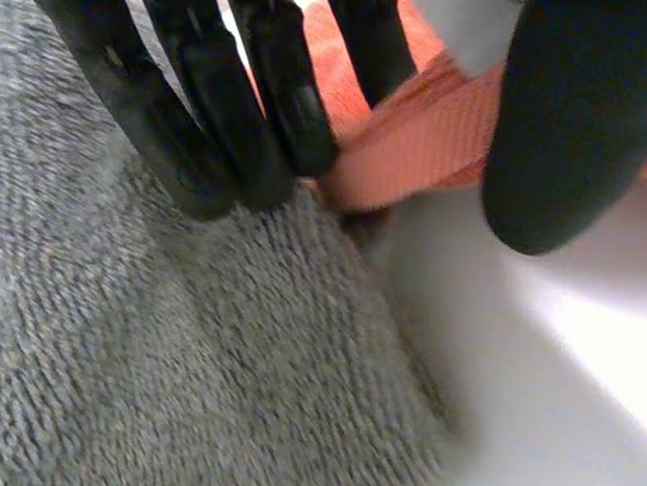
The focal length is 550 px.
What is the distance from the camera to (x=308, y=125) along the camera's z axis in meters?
0.124

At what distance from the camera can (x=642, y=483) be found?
0.391ft

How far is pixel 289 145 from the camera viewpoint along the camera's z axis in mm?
125

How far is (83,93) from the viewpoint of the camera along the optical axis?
0.491ft
